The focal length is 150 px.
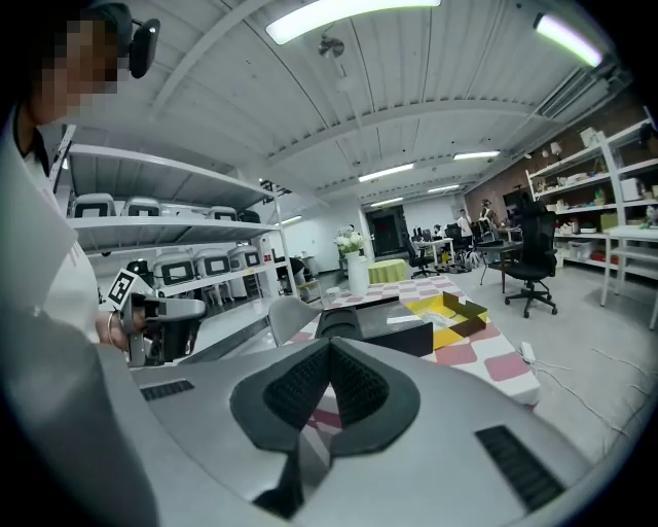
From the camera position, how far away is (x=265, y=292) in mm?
2077

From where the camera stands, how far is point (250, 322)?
1202 mm

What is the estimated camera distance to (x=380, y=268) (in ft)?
6.43

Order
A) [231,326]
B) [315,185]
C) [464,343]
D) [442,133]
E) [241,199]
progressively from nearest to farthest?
1. [464,343]
2. [231,326]
3. [241,199]
4. [442,133]
5. [315,185]

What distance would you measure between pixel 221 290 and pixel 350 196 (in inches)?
189.37

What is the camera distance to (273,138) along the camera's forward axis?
201.8cm

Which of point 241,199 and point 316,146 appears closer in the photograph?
point 241,199

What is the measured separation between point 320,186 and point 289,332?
434.2 cm

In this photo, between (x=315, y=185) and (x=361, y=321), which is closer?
(x=361, y=321)

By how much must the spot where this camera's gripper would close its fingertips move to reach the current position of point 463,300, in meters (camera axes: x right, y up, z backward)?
(0.488, -0.089, -0.348)

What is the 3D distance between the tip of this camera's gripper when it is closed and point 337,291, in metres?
2.51

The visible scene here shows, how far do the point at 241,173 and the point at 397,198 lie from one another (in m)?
4.57

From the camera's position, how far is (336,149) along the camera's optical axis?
8.819ft

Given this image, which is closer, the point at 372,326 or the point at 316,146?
the point at 372,326

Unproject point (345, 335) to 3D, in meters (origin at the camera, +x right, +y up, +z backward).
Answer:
(0.034, -0.164, -0.323)

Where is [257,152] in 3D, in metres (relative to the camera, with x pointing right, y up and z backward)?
(-1.286, 1.900, -2.250)

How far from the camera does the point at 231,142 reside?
179.7 centimetres

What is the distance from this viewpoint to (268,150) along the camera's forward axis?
227.8 cm

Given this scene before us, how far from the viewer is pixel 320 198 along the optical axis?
4.60m

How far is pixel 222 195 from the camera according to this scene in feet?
4.58

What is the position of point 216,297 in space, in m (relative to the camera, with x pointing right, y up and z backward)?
(-3.114, -1.007, -3.606)

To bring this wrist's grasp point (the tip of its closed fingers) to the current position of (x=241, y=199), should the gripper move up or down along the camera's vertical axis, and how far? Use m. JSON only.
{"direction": "up", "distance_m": 0.795}

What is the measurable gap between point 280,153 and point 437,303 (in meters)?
3.04

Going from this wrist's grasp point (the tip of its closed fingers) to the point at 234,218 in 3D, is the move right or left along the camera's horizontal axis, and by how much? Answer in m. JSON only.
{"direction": "left", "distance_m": 0.995}

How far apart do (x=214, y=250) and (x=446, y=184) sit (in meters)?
6.29

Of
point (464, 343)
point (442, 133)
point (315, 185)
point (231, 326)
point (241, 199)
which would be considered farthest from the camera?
point (315, 185)

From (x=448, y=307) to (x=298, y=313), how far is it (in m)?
0.87
